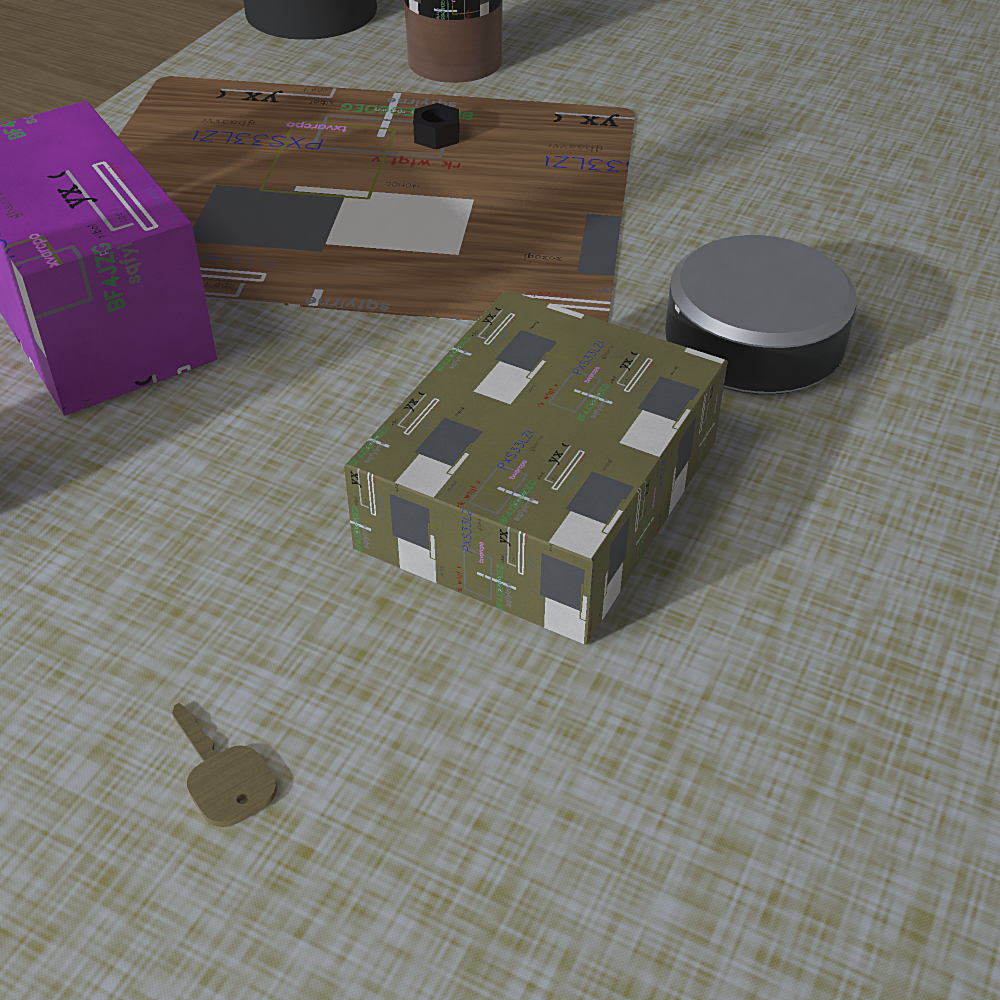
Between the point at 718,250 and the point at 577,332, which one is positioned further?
the point at 718,250

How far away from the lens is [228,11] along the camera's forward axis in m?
3.017

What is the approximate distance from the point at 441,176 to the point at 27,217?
0.808 ft

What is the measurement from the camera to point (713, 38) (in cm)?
86.1

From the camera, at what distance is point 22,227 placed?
1.847 feet

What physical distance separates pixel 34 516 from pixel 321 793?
0.187 meters

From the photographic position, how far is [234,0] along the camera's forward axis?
10.033ft

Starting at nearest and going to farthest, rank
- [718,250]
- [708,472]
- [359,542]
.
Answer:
1. [359,542]
2. [708,472]
3. [718,250]

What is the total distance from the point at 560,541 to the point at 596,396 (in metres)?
0.082

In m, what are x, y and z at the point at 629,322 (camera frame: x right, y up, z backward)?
(0.063, 0.086, -0.644)

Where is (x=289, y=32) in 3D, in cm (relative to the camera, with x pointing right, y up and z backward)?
(-13.6, 30.2, -85.6)

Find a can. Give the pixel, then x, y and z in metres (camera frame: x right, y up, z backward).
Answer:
(762, 311), at (0.117, 0.084, -0.592)

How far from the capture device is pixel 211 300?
25.82 inches

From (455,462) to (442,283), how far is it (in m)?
0.187

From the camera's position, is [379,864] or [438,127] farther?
[438,127]

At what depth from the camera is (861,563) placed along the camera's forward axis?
531 mm

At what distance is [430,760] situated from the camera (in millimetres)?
464

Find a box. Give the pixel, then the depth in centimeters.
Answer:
(537,461), 50.4 centimeters

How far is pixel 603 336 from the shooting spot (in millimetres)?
559
